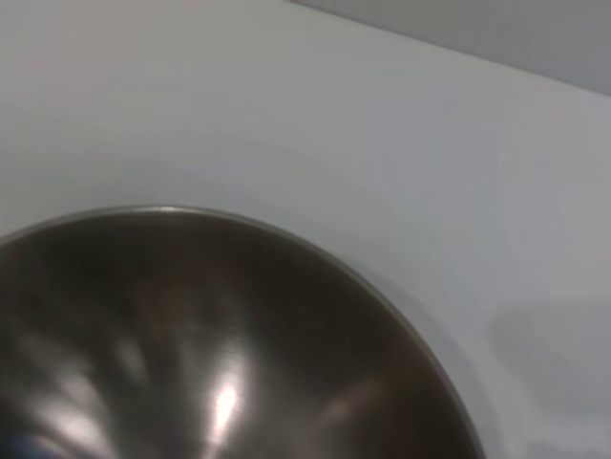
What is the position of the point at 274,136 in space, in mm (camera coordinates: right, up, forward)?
(-22, 55, 336)

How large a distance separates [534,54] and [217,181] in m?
0.230

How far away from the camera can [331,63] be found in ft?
1.205

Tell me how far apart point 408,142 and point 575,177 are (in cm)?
10.1

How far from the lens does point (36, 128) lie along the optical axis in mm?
324

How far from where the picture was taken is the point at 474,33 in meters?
0.382

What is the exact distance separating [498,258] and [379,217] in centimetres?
6.8

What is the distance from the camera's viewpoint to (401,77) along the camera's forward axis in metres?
0.369

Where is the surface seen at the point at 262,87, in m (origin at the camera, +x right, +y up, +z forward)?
(-0.030, 0.087, 0.352)

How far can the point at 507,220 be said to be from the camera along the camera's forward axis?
0.327m

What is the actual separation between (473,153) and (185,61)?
183 mm

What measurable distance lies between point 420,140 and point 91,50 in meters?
0.206

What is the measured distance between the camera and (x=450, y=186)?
334 mm

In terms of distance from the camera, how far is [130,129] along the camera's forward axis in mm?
329

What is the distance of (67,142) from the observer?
0.322 metres

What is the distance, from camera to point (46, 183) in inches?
12.19

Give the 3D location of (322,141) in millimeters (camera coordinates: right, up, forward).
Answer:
(6, 53, 338)

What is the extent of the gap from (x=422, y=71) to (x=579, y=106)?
0.337 ft
